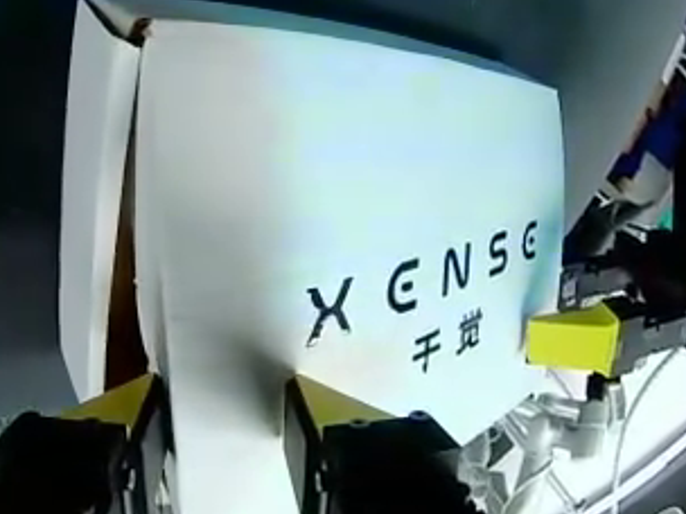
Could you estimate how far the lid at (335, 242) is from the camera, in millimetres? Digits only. 111
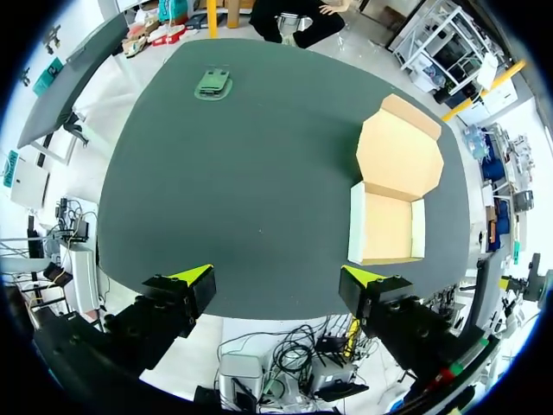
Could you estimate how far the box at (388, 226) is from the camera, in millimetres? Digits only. 338
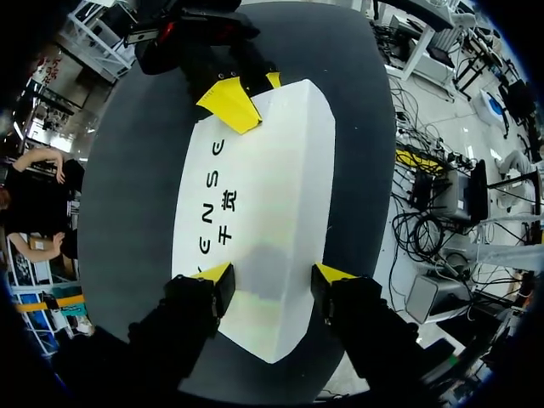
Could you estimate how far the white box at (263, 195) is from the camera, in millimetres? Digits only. 101
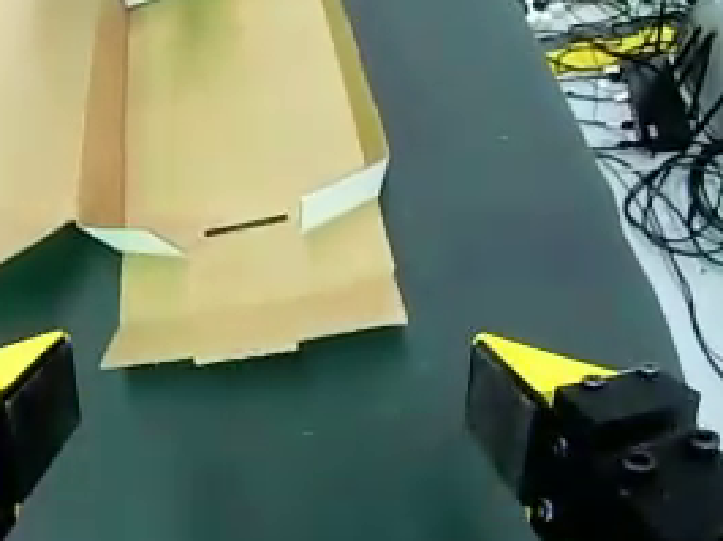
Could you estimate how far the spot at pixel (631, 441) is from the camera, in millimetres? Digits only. 87
